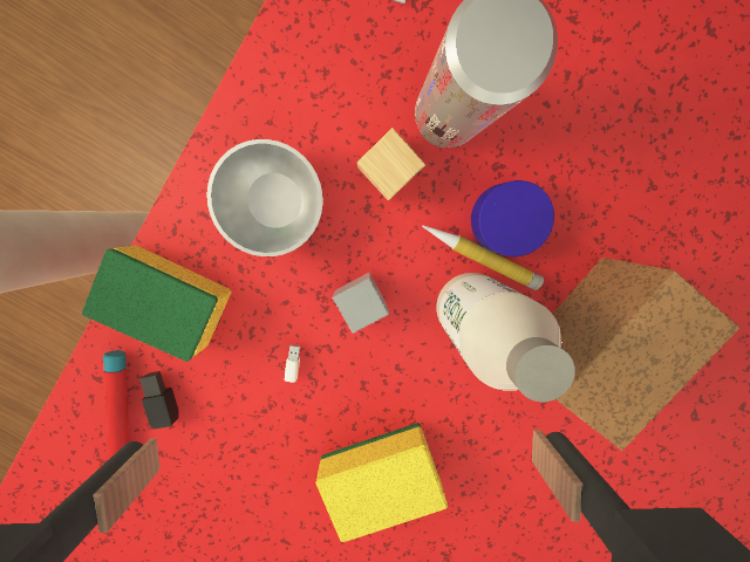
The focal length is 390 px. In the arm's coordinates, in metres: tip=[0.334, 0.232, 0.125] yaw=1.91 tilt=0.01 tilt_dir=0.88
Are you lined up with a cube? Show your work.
Cube: at (360, 302)
Going straight down, the gripper lands at: (360, 304)
Offset right in the image ≈ -0.001 m
Offset up in the image ≈ 0.001 m
Image right, in the arm's axes = (cos(yaw), sin(yaw)) = (cos(1.91), sin(1.91)) = (-0.333, 0.943)
Image up, in the arm's axes = (-sin(yaw), cos(yaw)) = (-0.943, -0.333)
Move = offset right · image right + offset up · image up = -0.001 · (-0.333, 0.943) + 0.001 · (-0.943, -0.333) = (-0.001, -0.001) m
New position = tip + move = (0.334, 0.232) + (-0.001, -0.001) = (0.333, 0.231) m
Length of the move = √((-0.001)² + (-0.001)²) = 0.001 m
Lined up (within 0.02 m)? 0.001 < 0.02, so yes
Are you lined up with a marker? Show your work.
Marker: at (490, 259)
Going straight down, the gripper lands at: (360, 304)
Offset right in the image ≈ 0.106 m
Offset up in the image ≈ 0.030 m
Image right, in the arm's axes = (cos(yaw), sin(yaw)) = (cos(1.91), sin(1.91)) = (-0.333, 0.943)
Image up, in the arm's axes = (-sin(yaw), cos(yaw)) = (-0.943, -0.333)
Move = offset right · image right + offset up · image up = 0.106 · (-0.333, 0.943) + 0.030 · (-0.943, -0.333) = (-0.064, 0.090) m
New position = tip + move = (0.334, 0.232) + (-0.064, 0.090) = (0.270, 0.322) m
Length of the move = √((-0.064)² + 0.090²) = 0.110 m
Lined up (within 0.02 m)? 0.110 ≥ 0.02, so no
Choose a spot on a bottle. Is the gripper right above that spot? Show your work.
Bottle: at (505, 337)
Going straight down, the gripper lands at: (360, 304)
Offset right in the image ≈ 0.082 m
Offset up in the image ≈ 0.000 m
Image right, in the arm's axes = (cos(yaw), sin(yaw)) = (cos(1.91), sin(1.91)) = (-0.333, 0.943)
Image up, in the arm's axes = (-sin(yaw), cos(yaw)) = (-0.943, -0.333)
Move = offset right · image right + offset up · image up = 0.082 · (-0.333, 0.943) + 0.000 · (-0.943, -0.333) = (-0.027, 0.077) m
New position = tip + move = (0.334, 0.232) + (-0.027, 0.077) = (0.307, 0.309) m
Length of the move = √((-0.027)² + 0.077²) = 0.082 m
Lined up (within 0.02 m)? 0.082 ≥ 0.02, so no
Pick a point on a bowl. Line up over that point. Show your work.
Bowl: at (265, 198)
Going straight down, the gripper lands at: (360, 304)
Offset right in the image ≈ -0.075 m
Offset up in the image ≈ 0.083 m
Image right, in the arm's axes = (cos(yaw), sin(yaw)) = (cos(1.91), sin(1.91)) = (-0.333, 0.943)
Image up, in the arm's axes = (-sin(yaw), cos(yaw)) = (-0.943, -0.333)
Move = offset right · image right + offset up · image up = -0.075 · (-0.333, 0.943) + 0.083 · (-0.943, -0.333) = (-0.053, -0.098) m
New position = tip + move = (0.334, 0.232) + (-0.053, -0.098) = (0.281, 0.134) m
Length of the move = √((-0.053)² + (-0.098)²) = 0.111 m
Lined up already (within 0.02 m)? 0.111 ≥ 0.02, so no
